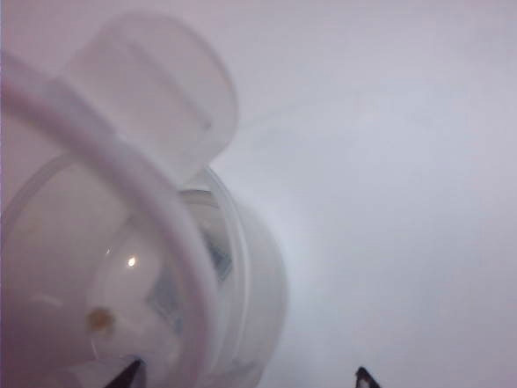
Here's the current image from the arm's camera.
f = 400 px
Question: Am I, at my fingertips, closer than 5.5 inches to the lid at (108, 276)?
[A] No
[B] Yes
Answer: A

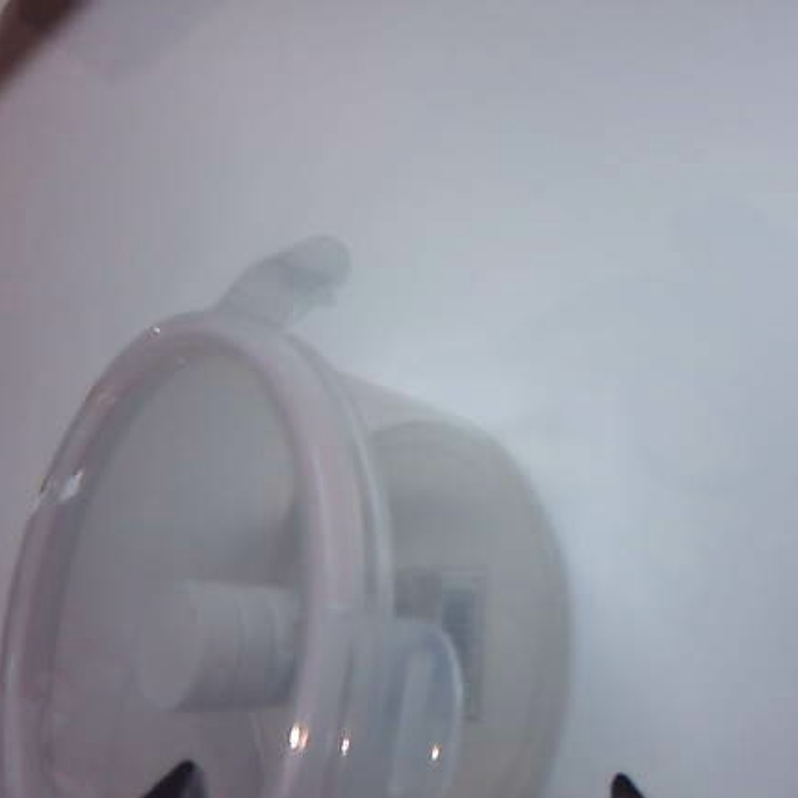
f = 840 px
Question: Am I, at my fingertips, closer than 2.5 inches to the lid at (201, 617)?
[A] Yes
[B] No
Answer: B

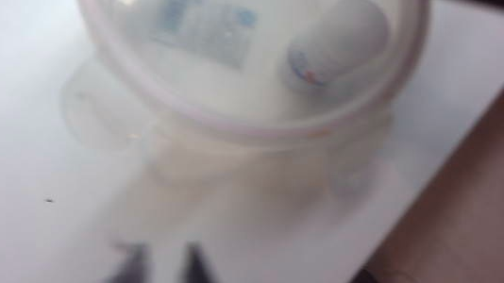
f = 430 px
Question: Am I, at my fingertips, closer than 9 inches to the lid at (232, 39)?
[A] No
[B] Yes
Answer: B

